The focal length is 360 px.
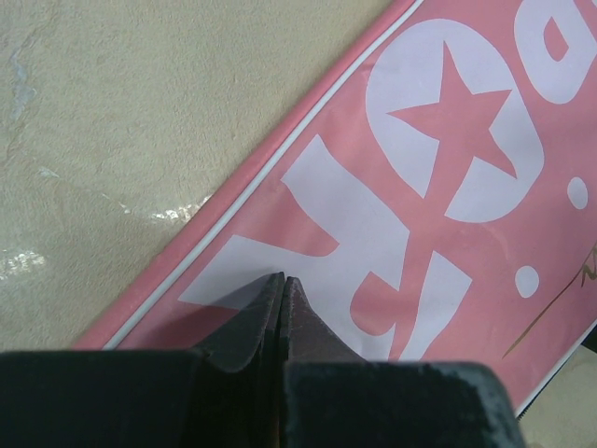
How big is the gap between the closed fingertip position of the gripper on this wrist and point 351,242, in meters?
0.04

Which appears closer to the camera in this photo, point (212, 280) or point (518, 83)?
point (212, 280)

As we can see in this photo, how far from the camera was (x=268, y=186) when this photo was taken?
15.1cm

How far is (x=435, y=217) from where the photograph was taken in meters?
0.17

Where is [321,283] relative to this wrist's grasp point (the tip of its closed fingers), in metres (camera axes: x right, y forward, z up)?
(0.015, 0.007, 0.000)

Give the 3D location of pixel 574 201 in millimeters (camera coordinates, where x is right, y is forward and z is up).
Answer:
(153, 204, 15)

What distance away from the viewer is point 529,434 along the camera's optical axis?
0.22 meters

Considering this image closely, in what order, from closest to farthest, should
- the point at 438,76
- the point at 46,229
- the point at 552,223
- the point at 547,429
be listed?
the point at 46,229
the point at 438,76
the point at 552,223
the point at 547,429

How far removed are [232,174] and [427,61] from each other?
0.11 meters

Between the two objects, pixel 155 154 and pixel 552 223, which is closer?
pixel 155 154

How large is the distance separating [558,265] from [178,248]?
20.5cm

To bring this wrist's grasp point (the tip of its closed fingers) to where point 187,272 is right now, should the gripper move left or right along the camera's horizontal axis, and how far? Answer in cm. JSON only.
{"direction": "left", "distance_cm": 3.7}

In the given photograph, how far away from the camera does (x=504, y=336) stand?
18.9cm

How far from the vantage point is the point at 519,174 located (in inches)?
7.45

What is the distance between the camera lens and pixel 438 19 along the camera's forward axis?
0.17 m

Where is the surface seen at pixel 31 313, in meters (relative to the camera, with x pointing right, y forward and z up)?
(-0.092, 0.122, -0.029)

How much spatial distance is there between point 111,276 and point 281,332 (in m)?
0.08

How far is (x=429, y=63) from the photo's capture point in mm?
173

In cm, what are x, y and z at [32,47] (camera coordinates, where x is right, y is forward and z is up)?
(-9.6, 12.6, 6.3)

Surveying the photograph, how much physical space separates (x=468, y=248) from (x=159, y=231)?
0.14 m

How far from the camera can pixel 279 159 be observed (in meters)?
0.15

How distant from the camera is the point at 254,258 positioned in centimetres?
14.8

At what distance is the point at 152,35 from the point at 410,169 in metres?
0.12

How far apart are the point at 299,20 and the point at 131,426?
18.3 cm

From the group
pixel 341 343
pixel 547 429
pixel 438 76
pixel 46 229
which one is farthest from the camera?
pixel 547 429

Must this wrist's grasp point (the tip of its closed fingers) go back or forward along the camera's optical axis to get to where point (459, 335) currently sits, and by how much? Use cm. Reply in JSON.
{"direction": "forward", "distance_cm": 2.9}
